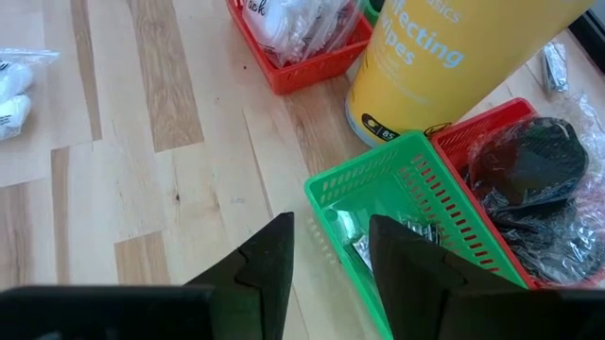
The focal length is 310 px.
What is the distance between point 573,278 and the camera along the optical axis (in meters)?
0.23

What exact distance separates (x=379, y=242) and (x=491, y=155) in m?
0.23

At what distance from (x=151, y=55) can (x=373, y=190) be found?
0.27 m

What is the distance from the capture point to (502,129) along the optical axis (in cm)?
28.1

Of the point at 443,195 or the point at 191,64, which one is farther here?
the point at 191,64

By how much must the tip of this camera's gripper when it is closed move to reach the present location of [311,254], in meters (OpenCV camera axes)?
(-0.003, 0.054, 0.159)

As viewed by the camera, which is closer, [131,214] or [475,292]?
[475,292]

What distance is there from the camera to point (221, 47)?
0.34 metres

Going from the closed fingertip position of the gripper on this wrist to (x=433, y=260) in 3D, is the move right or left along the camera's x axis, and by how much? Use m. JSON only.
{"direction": "right", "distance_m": 0.020}

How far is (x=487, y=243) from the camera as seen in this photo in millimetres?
235

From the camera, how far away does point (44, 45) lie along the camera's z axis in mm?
314

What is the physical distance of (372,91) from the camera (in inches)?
9.94

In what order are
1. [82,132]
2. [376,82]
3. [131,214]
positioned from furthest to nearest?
[82,132] > [131,214] > [376,82]

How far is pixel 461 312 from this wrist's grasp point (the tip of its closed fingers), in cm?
5.8

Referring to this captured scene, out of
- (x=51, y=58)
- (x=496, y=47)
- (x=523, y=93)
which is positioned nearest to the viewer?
(x=496, y=47)

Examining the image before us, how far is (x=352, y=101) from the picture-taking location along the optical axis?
0.975 feet

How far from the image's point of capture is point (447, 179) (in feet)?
0.80

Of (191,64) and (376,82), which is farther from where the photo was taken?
(191,64)

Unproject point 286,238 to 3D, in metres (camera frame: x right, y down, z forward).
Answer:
(-0.004, 0.019, 0.086)

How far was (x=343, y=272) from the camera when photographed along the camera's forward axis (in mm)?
265

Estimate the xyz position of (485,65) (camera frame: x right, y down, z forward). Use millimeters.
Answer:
(110, -63, 183)

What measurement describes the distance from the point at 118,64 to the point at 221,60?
105 mm

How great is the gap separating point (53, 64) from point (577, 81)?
0.59m

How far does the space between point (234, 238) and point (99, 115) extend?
17.8 centimetres

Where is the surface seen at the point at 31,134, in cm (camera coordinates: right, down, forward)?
(-24.8, -3.4, 27.9)

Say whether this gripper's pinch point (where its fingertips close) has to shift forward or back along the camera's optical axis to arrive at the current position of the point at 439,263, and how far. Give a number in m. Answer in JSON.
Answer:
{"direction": "back", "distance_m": 0.040}

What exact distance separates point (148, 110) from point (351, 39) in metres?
0.21
